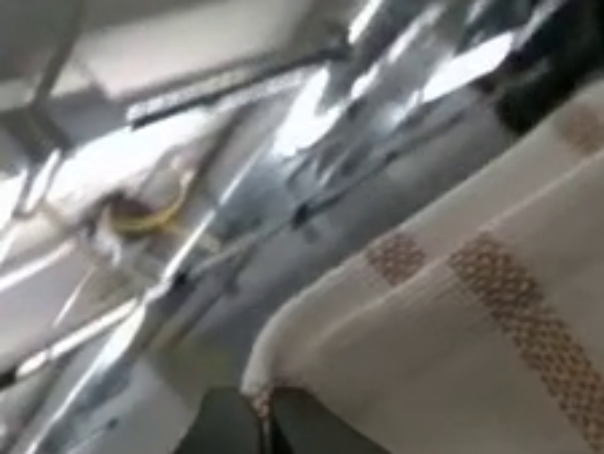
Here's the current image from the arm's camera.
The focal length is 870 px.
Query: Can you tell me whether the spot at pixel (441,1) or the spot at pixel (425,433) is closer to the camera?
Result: spot at pixel (425,433)
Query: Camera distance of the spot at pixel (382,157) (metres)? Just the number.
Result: 5.08
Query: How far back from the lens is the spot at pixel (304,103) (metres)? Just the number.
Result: 4.36
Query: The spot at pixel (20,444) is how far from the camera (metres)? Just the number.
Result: 4.61
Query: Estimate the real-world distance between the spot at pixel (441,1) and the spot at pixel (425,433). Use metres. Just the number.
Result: 4.50
